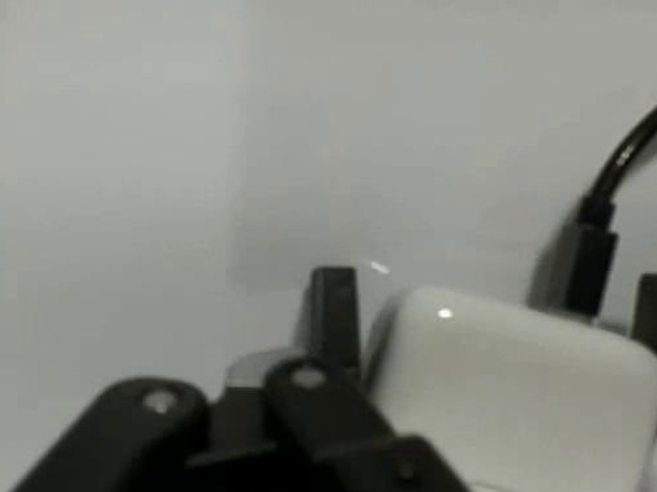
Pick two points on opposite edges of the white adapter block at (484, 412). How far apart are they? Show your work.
Actual span ≈ 4.4 cm
Edge pixels: (374, 383), (648, 456)
Span in pixels = √((648 - 374)² + (456 - 383)²) = 284 px
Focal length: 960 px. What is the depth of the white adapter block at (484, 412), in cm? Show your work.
Depth = focal length · actual span / span in pixels = 960 · 4.4 / 284 = 14.9 cm
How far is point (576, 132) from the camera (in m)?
0.18
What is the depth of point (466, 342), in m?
0.15
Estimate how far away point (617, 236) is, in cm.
17.0
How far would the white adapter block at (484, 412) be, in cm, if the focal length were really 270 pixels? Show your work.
Depth = focal length · actual span / span in pixels = 270 · 4.4 / 284 = 4.2 cm
